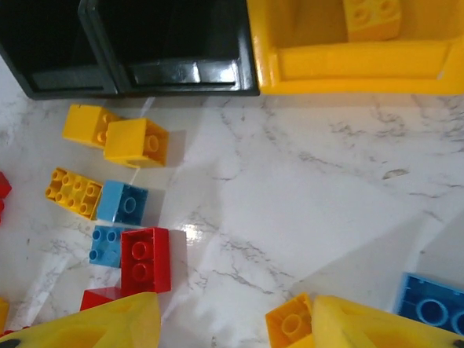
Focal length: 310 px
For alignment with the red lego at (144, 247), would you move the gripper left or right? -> Aligning the TCP with the red lego at (144, 247) requires a shift to the left.
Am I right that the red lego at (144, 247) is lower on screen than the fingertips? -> No.
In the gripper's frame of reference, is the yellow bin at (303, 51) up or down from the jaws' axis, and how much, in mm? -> The up/down offset of the yellow bin at (303, 51) from the tool axis, in the gripper's own frame, is 71 millimeters up.
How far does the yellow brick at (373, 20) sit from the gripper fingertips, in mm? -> From the fingertips, the distance to the yellow brick at (373, 20) comes to 197 millimeters.
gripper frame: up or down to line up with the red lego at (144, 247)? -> In the gripper's own frame, pointing straight at the red lego at (144, 247) requires the gripper to move down.
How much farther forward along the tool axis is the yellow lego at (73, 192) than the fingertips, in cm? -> The approach depth from the fingertips to the yellow lego at (73, 192) is about 17.5 centimeters.
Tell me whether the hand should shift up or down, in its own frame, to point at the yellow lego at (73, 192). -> In the tool frame, the vertical direction toward the yellow lego at (73, 192) is down.
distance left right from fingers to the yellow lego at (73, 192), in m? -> The side offset from the fingertips to the yellow lego at (73, 192) works out to 0.145 meters left.
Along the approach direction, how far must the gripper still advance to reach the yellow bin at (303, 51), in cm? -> Along where the gripper points, the separation between its tips and the yellow bin at (303, 51) is 13.5 centimeters.
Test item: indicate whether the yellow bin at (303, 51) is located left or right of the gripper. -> The yellow bin at (303, 51) lies to the gripper's right.
